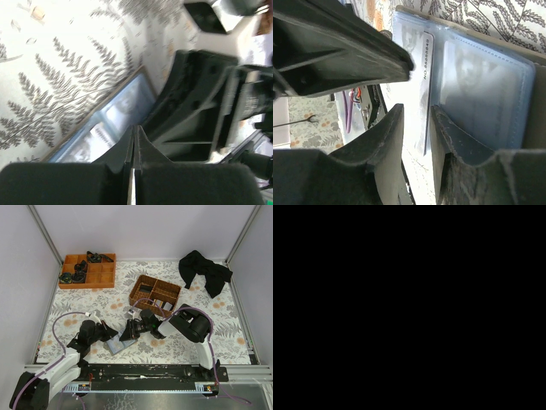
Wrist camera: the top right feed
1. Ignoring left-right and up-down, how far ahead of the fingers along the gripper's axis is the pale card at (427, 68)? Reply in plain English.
Along where the gripper points, the separation between its tips and the pale card at (427, 68) is 0.021 m.
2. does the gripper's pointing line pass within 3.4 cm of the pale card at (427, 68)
Yes.
